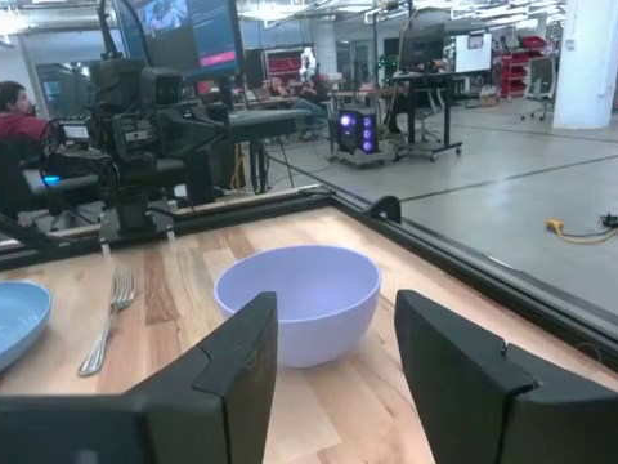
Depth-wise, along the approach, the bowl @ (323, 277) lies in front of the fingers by 297 mm.
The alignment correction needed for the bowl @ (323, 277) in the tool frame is 17 mm to the right and 139 mm down.
